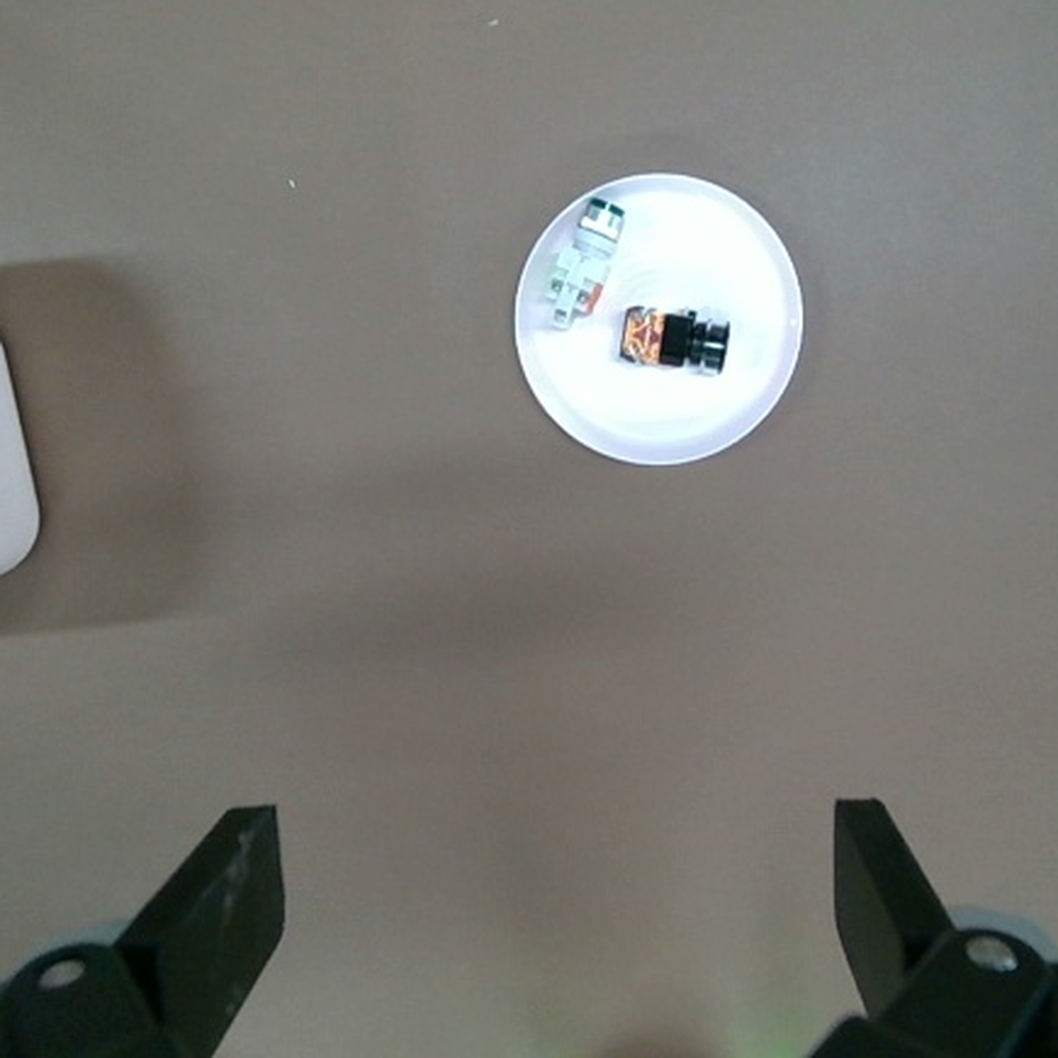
**Am I right that the plate is wider than 83 millimeters?**
Yes.

**How far into the scene is the switch, counting from the camera? No need to be exact.**
593 millimeters.

**If I'm looking through this camera, how far away is the plate? No need to be exact.**
627 millimeters.

**How far do you reckon the plate @ (638, 429) is from the switch @ (674, 339)? No need to be exact.**
68 millimeters.

